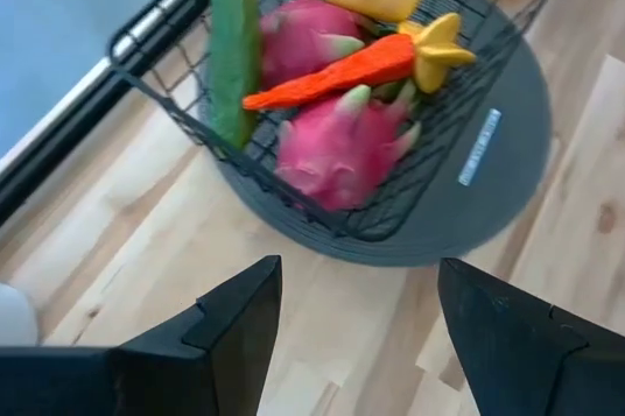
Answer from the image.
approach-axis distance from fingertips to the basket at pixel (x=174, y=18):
33.7 cm.
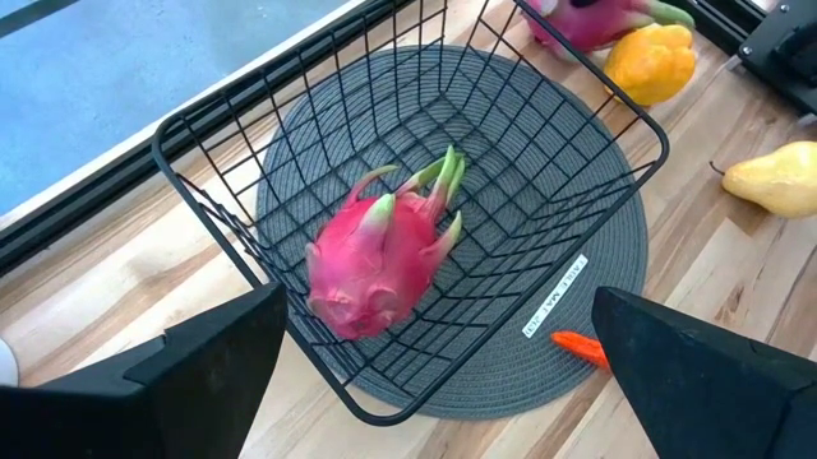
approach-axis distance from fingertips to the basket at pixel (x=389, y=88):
35.4 cm.
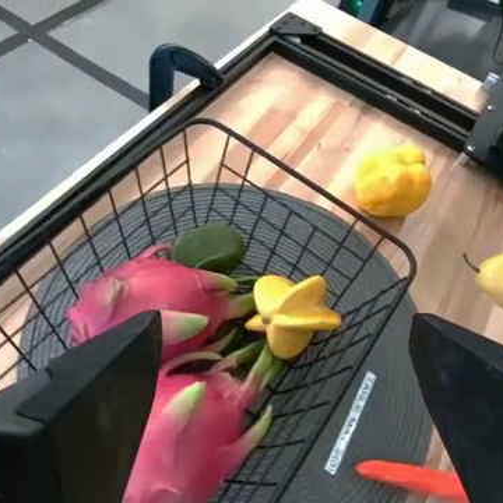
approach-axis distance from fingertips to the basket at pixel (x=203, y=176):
42.0 cm.
